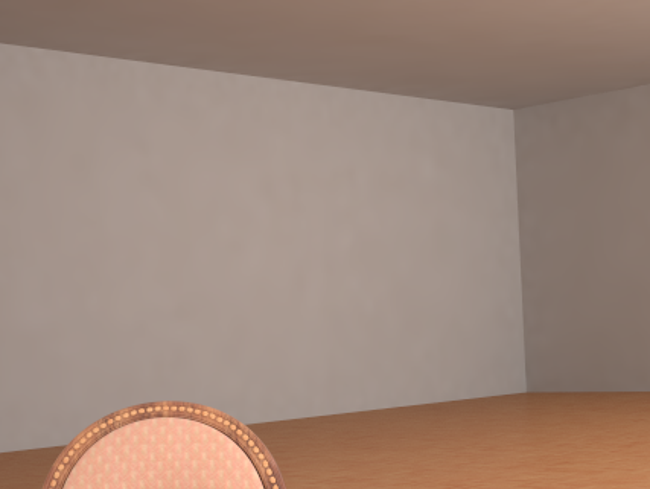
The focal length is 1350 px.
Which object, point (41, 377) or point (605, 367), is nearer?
point (41, 377)

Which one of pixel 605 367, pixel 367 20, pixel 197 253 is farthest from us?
pixel 605 367

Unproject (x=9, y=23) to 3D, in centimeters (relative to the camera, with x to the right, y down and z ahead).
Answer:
(-290, -201, 1286)

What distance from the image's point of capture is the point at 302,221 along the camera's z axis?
16293 mm

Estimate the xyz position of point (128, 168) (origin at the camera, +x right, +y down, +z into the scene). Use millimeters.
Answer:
(-2080, -793, 14589)

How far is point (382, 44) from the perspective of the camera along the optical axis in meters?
14.5

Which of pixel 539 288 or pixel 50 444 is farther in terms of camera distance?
pixel 539 288

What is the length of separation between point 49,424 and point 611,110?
28.8ft

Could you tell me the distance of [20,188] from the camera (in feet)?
44.8

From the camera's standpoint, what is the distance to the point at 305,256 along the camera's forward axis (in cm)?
1628

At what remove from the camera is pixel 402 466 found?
9780 millimetres

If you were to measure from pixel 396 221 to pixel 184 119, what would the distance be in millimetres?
3518

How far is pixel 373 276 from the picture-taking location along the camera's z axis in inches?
672

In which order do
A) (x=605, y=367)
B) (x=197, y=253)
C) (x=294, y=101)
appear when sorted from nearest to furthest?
(x=197, y=253)
(x=294, y=101)
(x=605, y=367)

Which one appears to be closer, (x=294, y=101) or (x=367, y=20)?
(x=367, y=20)

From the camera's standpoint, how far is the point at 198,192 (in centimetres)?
1522

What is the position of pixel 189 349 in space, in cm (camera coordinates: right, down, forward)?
(-150, 116, 1494)

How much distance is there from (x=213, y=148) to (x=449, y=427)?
4347 mm

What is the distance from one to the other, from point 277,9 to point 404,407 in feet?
20.1

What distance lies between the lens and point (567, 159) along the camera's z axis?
61.2ft

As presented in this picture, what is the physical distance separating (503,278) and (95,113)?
22.7 feet

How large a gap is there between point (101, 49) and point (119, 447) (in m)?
12.5

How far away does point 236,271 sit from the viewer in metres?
15.5
